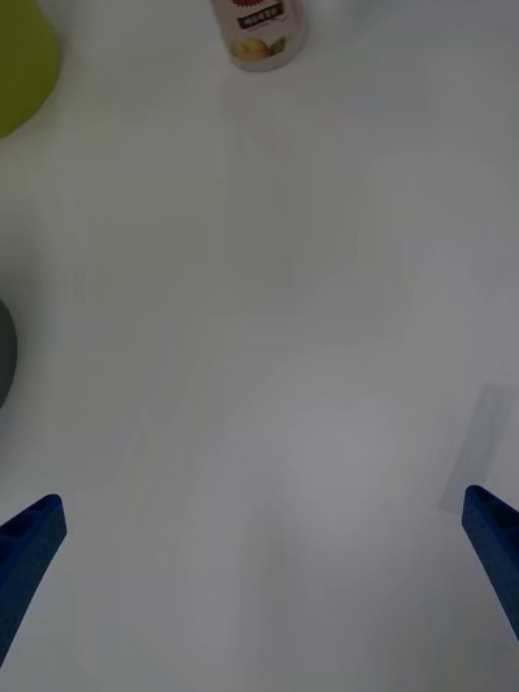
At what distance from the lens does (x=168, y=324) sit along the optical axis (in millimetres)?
393

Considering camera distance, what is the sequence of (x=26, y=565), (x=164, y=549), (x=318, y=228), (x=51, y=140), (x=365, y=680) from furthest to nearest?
(x=51, y=140), (x=318, y=228), (x=164, y=549), (x=365, y=680), (x=26, y=565)

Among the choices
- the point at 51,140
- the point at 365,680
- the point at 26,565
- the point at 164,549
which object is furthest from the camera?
the point at 51,140

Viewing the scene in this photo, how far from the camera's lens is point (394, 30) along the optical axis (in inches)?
16.90

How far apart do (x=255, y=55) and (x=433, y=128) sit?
15.5 centimetres

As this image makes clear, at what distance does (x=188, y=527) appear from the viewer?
0.342 meters

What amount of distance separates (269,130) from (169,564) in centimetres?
32.9

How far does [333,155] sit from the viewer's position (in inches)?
15.97

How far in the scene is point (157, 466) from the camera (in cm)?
36.1

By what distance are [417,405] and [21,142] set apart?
1.371ft

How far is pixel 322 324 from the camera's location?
0.366 m

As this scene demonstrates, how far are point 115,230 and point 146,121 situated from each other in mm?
105

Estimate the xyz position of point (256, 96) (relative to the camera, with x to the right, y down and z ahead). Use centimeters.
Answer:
(-0.2, -20.4, 44.0)

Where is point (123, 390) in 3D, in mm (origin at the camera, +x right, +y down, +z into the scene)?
(-98, 32, 386)

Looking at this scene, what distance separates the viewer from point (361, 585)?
0.306m

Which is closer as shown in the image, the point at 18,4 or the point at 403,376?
the point at 403,376

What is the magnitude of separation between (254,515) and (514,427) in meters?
0.168

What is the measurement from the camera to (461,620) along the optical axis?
11.33 inches

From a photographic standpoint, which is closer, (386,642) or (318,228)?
(386,642)

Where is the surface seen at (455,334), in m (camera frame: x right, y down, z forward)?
(0.127, -0.007, 0.344)

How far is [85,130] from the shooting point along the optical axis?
0.477 m

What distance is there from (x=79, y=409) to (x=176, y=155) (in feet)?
0.711
